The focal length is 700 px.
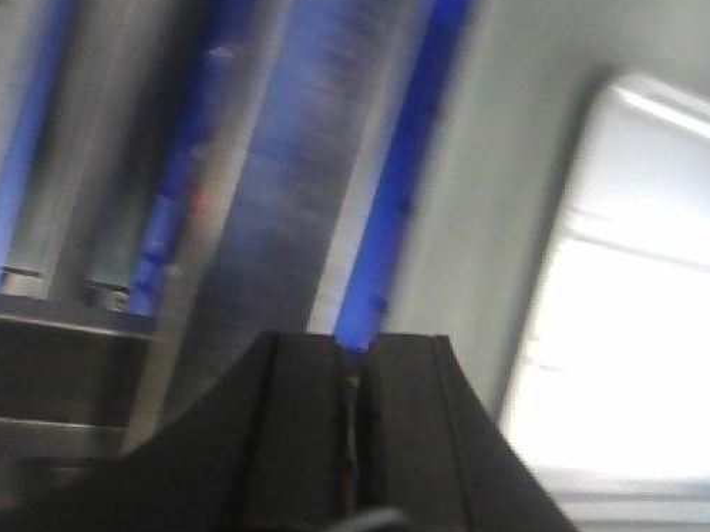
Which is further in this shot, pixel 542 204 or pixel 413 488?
pixel 542 204

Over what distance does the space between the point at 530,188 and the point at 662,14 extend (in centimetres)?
7.7

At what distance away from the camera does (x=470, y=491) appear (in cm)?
7.5

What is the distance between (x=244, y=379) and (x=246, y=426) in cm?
1.3

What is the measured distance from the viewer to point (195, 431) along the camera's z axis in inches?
3.26

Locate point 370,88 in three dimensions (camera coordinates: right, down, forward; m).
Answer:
(0.005, -0.051, 0.200)

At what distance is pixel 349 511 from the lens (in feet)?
0.25

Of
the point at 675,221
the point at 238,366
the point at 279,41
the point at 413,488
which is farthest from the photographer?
the point at 675,221

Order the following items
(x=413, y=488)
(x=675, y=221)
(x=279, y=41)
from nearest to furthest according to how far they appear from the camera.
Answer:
(x=413, y=488) → (x=279, y=41) → (x=675, y=221)

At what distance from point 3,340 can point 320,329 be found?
0.278 feet

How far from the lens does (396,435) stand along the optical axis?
0.277ft

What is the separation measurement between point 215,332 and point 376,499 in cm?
11.9

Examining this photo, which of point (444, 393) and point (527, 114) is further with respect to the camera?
point (527, 114)

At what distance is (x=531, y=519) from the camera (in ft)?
0.23

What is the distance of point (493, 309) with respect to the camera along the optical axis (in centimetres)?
25.1

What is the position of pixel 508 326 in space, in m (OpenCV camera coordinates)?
(0.054, 0.021, 0.251)

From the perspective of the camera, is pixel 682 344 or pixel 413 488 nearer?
pixel 413 488

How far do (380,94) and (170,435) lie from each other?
0.466ft

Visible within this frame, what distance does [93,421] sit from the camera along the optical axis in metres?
0.20

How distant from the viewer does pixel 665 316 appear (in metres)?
0.27

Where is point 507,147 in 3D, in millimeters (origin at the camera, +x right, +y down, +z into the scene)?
(55, -43, 252)

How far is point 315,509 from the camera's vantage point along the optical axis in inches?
2.93
